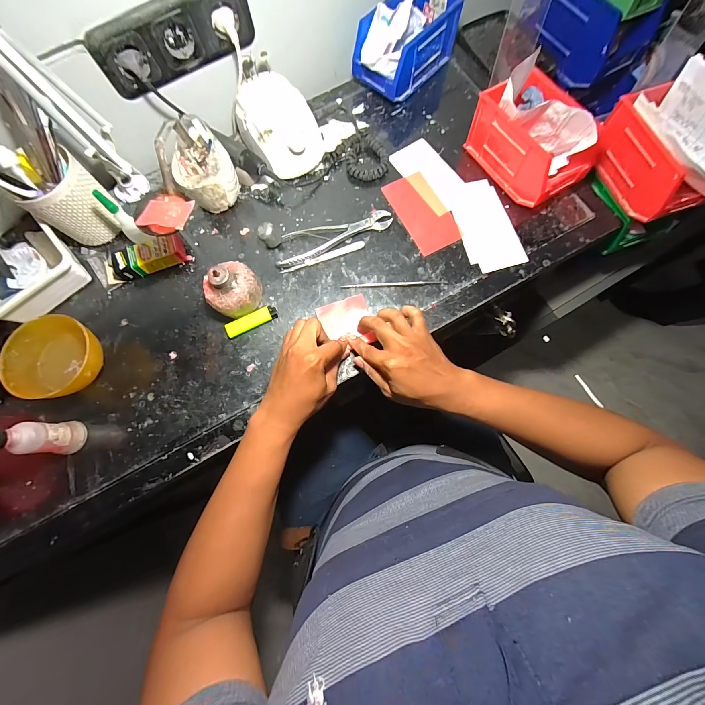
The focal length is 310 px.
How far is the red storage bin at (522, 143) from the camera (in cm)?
48.0
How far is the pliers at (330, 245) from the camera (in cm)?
49.8
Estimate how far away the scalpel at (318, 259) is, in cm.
49.3
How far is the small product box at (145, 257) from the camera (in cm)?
48.9
